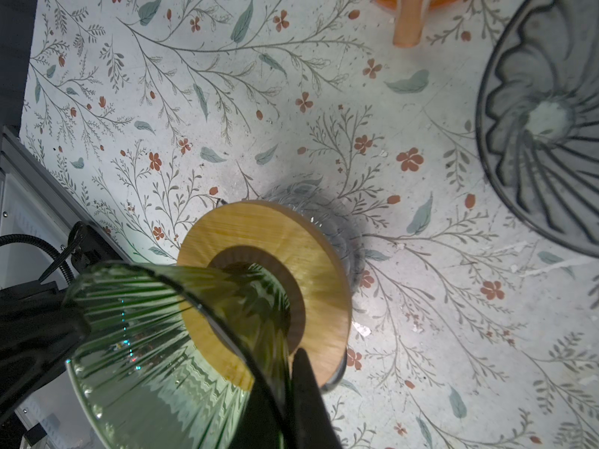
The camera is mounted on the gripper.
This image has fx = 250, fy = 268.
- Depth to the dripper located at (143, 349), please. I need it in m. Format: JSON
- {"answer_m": 0.113}
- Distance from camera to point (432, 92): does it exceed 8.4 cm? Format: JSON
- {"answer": true}
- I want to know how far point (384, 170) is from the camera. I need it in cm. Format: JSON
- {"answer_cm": 19.7}
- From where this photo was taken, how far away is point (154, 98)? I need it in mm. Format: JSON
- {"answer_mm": 255}
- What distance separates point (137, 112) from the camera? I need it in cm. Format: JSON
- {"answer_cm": 26.6}
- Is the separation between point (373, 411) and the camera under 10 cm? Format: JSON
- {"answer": false}
